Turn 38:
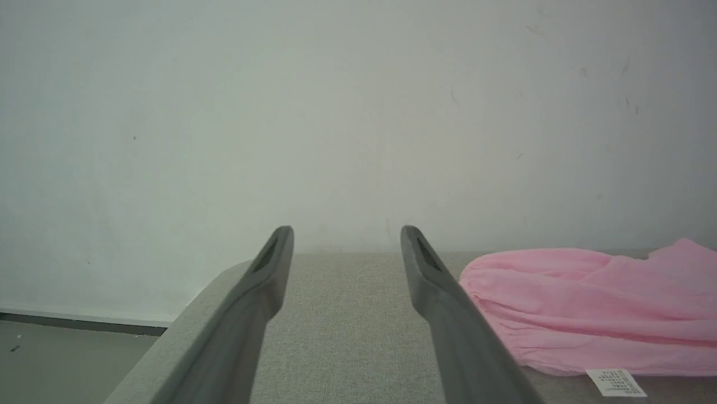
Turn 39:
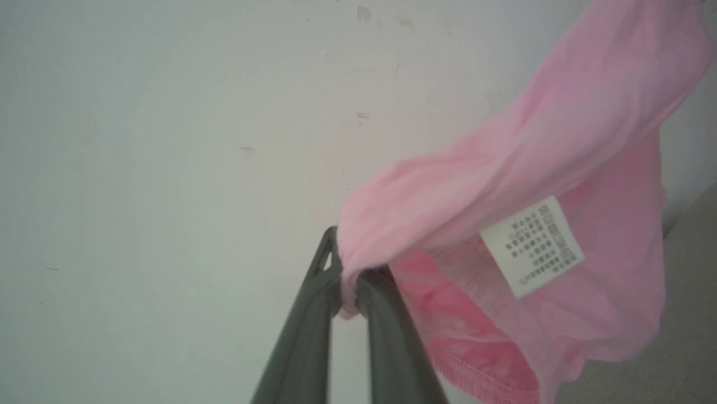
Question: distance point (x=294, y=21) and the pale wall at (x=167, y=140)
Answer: 176 mm.

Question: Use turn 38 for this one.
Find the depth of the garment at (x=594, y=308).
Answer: 269 mm.

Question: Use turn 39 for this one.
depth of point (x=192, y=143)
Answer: 268 mm.

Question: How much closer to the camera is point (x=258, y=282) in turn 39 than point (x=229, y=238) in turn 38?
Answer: 327 mm.

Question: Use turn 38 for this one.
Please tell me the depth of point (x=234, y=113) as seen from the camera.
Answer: 496 mm.

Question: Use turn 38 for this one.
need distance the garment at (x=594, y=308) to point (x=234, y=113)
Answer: 577 mm.

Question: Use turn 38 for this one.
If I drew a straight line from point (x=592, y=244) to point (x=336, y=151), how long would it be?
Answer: 539 mm.

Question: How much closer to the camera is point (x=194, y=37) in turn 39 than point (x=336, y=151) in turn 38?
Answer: 240 mm.

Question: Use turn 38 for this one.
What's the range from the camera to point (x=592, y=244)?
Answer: 530 mm.

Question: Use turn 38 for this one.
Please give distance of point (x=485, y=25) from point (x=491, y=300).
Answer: 389 mm.

